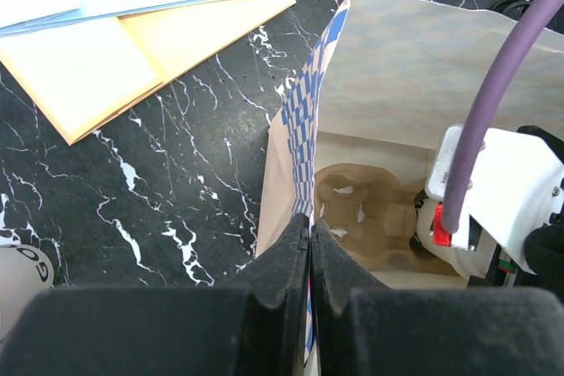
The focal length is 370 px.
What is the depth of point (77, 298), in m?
0.033
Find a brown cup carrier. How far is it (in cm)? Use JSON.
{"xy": [364, 203], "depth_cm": 39.4}
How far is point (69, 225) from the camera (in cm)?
34.8
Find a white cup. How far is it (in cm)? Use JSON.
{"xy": [9, 270], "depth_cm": 27.9}
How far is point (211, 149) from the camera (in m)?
0.375
